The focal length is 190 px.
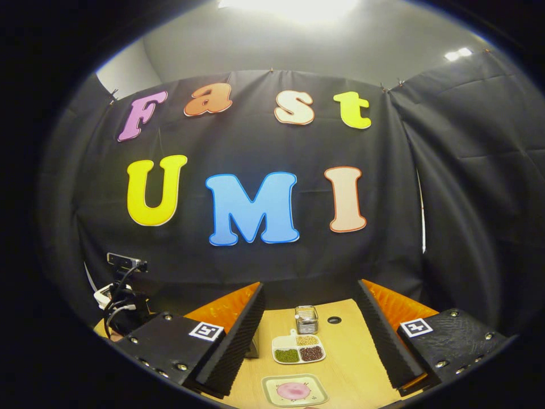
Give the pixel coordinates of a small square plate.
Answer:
(277, 397)

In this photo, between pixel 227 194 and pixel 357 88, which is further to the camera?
pixel 357 88

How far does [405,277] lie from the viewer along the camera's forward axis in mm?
645

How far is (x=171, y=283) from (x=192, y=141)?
25.85 inches

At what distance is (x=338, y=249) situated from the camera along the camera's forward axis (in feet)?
2.255

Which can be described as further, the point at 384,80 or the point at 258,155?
the point at 384,80

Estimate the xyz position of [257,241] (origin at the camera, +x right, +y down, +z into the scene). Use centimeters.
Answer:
(-6.0, 15.5, 67.4)

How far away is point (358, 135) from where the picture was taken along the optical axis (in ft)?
2.375

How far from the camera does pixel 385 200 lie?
69.9 cm

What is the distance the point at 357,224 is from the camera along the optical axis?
2.265 feet

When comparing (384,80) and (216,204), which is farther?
(384,80)

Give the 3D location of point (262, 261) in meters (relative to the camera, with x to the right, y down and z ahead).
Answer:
(-0.044, 0.245, 0.671)

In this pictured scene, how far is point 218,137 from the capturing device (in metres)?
0.670

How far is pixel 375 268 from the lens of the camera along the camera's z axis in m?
0.685

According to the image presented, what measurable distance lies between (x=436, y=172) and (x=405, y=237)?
377 millimetres

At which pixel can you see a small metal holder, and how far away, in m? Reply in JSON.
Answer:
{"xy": [306, 318], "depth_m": 0.494}

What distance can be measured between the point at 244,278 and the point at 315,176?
53.8 centimetres

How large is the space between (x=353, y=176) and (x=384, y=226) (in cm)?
29.2

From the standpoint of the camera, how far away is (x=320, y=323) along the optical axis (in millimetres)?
524
